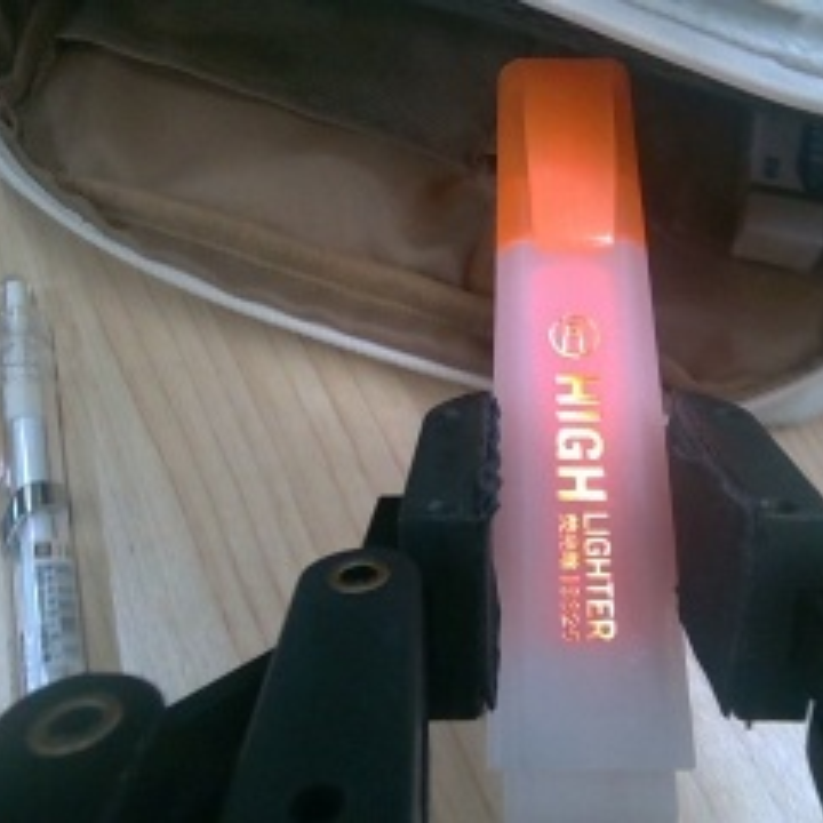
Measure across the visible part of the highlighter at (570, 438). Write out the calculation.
Actual span ≈ 1.9 cm
Edges: (502, 438), (663, 438)
Apparent span = 663 - 502 = 161 px
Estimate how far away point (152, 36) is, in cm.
19.2
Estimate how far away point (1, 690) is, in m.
0.140
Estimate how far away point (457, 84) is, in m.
0.191
